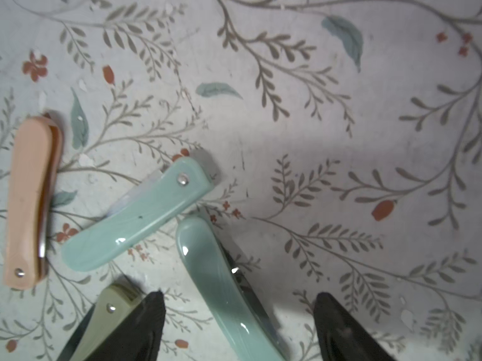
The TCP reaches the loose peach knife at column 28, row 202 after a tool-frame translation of 12.4 cm left, 2.4 cm up and 4.3 cm forward.
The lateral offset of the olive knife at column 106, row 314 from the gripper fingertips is 7.8 cm left.
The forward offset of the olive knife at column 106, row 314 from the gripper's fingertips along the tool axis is 1.6 cm.
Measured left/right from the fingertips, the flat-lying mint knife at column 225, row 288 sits 0.8 cm left.
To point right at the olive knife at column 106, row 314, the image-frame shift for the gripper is down.
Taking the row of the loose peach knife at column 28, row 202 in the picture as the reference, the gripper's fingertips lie below it.
